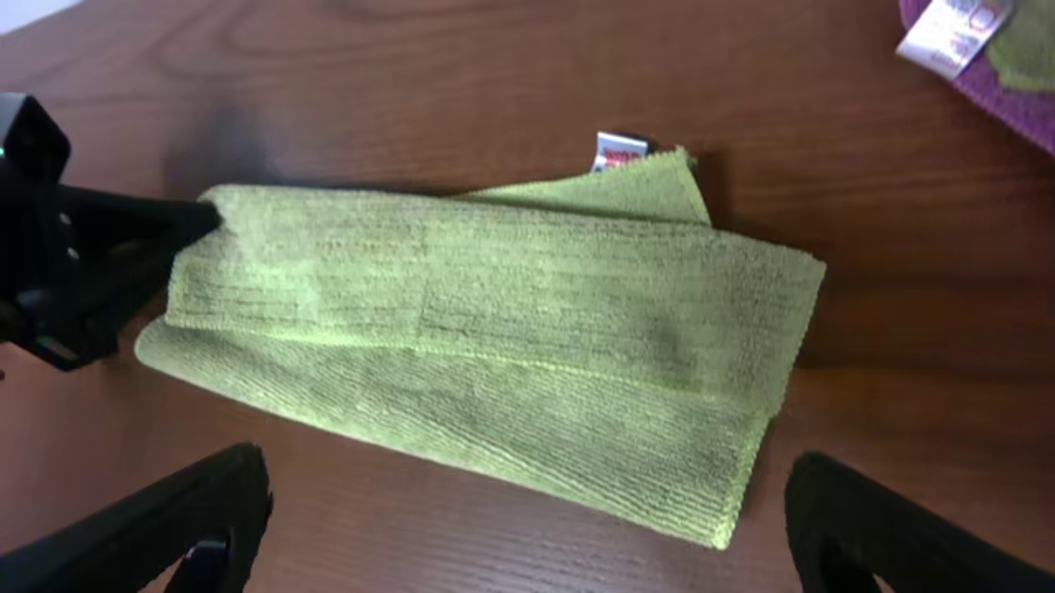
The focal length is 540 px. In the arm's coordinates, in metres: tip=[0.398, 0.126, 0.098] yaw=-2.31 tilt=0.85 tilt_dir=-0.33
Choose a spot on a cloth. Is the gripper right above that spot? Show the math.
Cloth: pixel (551, 346)
Where the gripper would land: (646, 484)
Offset right in the image ≈ -0.031 m
Offset up in the image ≈ 0.049 m
Image right, in the arm's axes = (cos(yaw), sin(yaw)) = (cos(-2.31), sin(-2.31)) = (-0.674, -0.739)
Image up, in the arm's axes = (-sin(yaw), cos(yaw)) = (0.739, -0.674)
Move = offset right × image right + offset up × image up = -0.031 × (-0.674, -0.739) + 0.049 × (0.739, -0.674) = (0.057, -0.010) m
Goal = tip + move = (0.398, 0.126) + (0.057, -0.010) = (0.455, 0.116) m
Distance to move = √(0.057² + (-0.010)²) = 0.058 m
Lined up (within 0.02 m)? 0.058 ≥ 0.02, so no
